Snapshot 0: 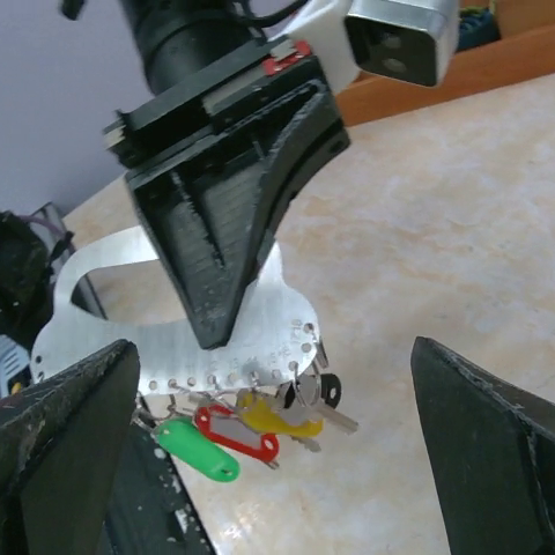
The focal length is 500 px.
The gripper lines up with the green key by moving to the left.
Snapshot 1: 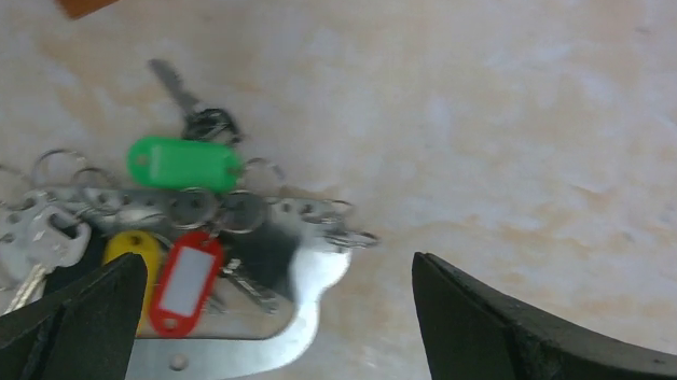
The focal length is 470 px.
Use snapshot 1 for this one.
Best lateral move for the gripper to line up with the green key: left.
